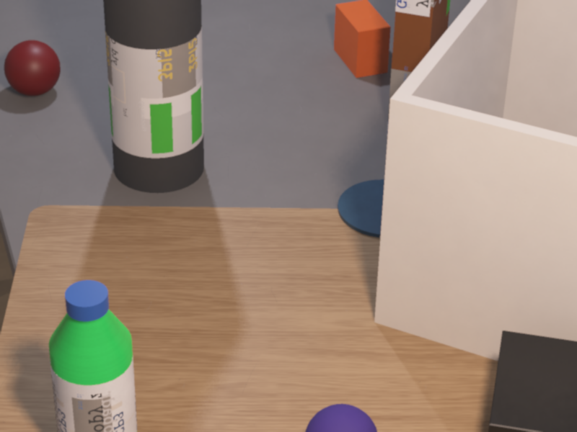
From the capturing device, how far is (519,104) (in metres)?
1.380

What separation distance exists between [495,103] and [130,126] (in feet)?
1.120

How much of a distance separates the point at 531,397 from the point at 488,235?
0.464 ft

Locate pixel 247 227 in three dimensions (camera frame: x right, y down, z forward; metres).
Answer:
(-0.038, 0.010, 1.323)

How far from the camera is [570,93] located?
1.350 meters

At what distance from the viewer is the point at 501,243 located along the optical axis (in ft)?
3.653

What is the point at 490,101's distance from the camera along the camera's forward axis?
1330 millimetres

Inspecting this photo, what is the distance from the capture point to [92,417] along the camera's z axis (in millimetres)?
1034

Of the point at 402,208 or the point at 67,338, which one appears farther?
the point at 402,208

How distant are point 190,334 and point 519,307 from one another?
0.894ft

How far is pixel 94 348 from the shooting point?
1007 millimetres

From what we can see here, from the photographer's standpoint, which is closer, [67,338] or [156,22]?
[67,338]

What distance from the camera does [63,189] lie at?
1368 millimetres

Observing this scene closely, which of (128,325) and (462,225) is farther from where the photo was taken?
(128,325)

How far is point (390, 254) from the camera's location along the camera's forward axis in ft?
3.833

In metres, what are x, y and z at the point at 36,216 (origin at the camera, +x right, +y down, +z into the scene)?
(-0.233, 0.000, 1.330)

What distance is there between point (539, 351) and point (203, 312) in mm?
298
